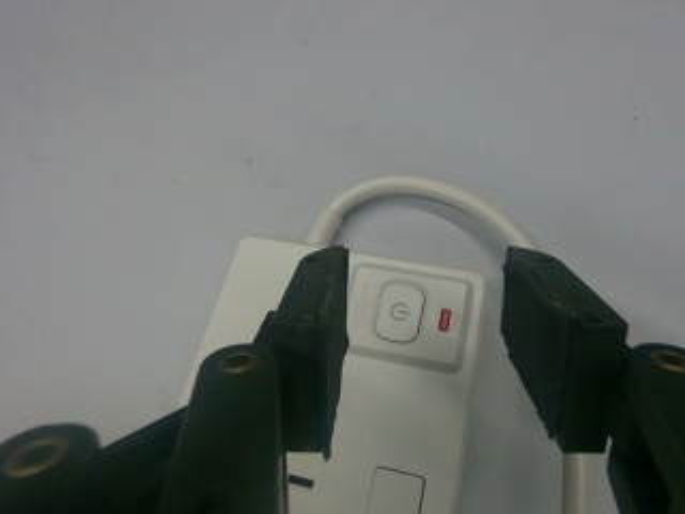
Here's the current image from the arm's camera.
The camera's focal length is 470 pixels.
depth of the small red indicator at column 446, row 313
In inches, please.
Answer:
Somewhere near 5.4 in.
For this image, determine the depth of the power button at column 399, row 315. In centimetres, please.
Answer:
The power button at column 399, row 315 sits about 13.9 cm away.
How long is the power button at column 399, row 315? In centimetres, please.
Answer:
About 1.8 cm, I think.
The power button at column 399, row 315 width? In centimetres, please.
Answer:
I'd put it at 1.2 cm.
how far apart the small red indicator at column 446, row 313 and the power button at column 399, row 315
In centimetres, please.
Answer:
About 1.4 cm apart.
